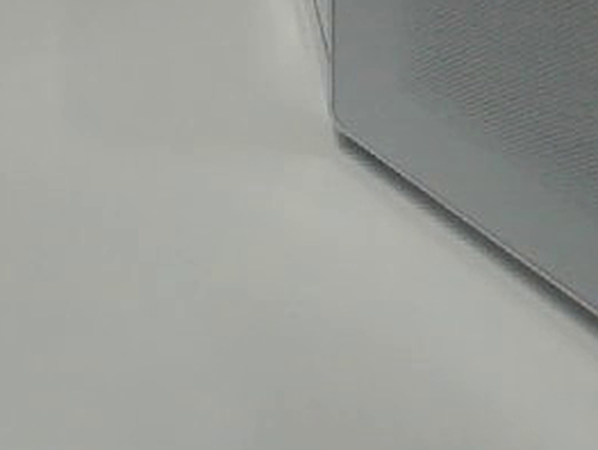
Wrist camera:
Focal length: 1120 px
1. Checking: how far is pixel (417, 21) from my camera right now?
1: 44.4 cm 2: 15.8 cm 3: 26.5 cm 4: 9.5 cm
1
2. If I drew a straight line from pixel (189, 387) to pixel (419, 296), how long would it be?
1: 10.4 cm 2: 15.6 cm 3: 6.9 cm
1
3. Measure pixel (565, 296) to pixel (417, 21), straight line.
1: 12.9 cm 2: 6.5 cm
1
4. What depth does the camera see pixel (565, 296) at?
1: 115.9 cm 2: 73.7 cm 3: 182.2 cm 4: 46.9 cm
4
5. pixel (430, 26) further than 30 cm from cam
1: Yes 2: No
1
